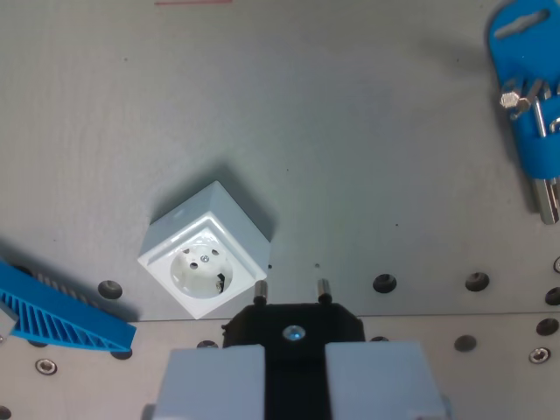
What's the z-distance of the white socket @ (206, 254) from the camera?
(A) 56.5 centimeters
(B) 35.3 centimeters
B
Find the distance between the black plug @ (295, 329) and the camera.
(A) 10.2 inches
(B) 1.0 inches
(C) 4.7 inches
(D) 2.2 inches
C
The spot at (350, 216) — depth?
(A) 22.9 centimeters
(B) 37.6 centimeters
B
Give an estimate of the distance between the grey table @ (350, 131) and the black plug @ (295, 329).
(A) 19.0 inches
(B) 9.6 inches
B
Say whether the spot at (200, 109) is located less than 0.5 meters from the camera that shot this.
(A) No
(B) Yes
B
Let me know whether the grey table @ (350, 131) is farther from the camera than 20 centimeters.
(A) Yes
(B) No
A
